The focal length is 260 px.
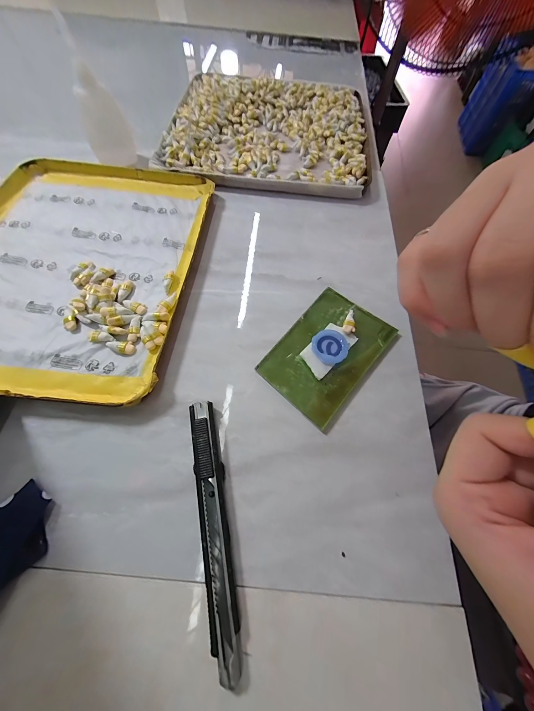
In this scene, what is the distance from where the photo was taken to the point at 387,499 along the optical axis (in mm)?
161

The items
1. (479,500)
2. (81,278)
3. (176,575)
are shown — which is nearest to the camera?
(479,500)

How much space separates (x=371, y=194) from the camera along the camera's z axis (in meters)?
0.288

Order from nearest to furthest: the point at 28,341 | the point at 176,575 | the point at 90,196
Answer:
the point at 176,575
the point at 28,341
the point at 90,196

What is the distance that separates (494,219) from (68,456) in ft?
0.781

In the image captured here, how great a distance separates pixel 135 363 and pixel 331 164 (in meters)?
0.312

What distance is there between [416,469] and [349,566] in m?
0.072

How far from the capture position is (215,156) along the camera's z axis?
0.298 meters

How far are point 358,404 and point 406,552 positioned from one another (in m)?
0.088

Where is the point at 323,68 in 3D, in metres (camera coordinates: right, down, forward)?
(0.100, -0.513, 0.461)

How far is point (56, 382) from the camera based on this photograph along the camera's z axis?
0.179 meters

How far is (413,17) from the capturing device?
1.462ft

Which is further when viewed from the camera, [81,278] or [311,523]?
[81,278]

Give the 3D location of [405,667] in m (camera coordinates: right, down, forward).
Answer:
(0.070, 0.157, 0.130)

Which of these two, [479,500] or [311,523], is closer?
[479,500]

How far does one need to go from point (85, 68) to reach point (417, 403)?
402mm

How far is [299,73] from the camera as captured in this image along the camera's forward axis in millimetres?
476

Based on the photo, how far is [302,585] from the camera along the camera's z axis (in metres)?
0.141

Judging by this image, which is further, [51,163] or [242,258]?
[51,163]

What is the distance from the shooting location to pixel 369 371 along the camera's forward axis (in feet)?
0.646

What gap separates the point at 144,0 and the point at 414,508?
108.1 centimetres

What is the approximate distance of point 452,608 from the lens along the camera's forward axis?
0.139m

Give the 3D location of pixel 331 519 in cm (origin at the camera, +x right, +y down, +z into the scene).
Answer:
(3.9, 9.8, 15.4)
